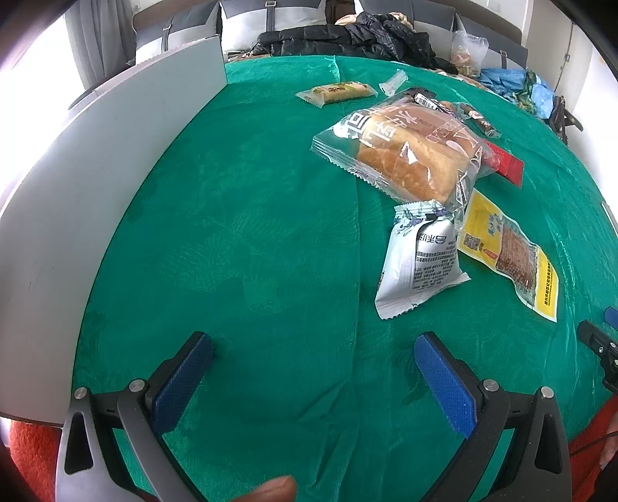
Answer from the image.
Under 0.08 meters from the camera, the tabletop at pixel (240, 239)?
no
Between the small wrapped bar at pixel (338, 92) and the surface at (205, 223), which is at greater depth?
I'd go with the small wrapped bar at pixel (338, 92).
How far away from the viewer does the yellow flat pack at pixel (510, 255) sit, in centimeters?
It's roughly 12.3 centimeters from the lens.
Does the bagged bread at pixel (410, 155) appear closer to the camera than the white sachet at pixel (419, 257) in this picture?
no
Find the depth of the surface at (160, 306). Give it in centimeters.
11.7 centimeters from the camera.
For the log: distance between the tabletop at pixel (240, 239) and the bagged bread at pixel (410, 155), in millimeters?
Straight line: 116 millimeters.
